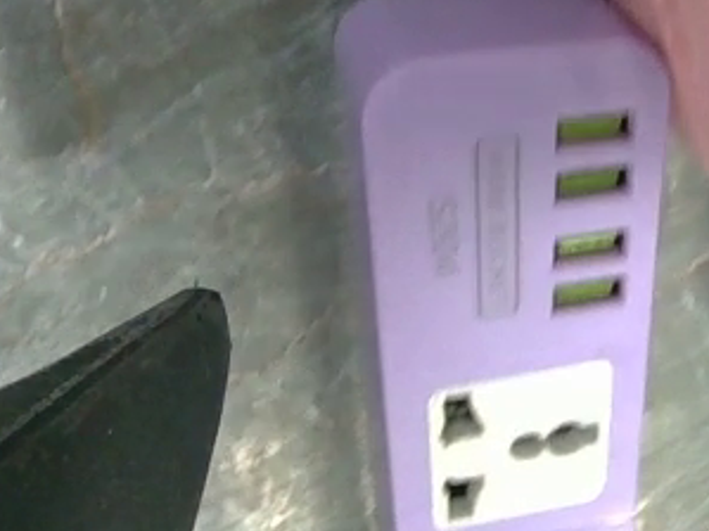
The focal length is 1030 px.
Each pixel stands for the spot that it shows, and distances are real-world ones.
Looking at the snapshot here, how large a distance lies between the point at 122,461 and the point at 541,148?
0.076m

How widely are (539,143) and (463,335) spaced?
3.7cm

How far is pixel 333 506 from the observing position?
0.764ft

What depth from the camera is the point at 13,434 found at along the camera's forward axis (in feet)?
0.327

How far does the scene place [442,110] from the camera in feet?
0.494

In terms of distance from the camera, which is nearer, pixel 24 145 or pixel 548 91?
pixel 548 91

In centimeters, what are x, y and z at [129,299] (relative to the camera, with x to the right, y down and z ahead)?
(-4.0, 0.6, 19.7)

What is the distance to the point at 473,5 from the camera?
16.3cm

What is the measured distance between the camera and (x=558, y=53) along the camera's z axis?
0.484 ft

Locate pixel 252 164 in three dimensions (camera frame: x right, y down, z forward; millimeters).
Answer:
(-17, -18, 185)

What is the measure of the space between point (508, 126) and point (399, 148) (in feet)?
0.055

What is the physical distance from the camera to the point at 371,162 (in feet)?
0.506

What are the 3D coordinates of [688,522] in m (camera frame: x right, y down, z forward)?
(0.085, 0.066, 0.256)

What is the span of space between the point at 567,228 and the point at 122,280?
0.269 feet

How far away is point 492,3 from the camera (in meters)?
0.163

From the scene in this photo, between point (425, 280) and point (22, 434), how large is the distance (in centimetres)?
7.9

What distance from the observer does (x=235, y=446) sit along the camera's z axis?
0.219 m

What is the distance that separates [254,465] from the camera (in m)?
0.223

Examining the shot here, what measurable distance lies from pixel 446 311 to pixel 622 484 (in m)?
0.059
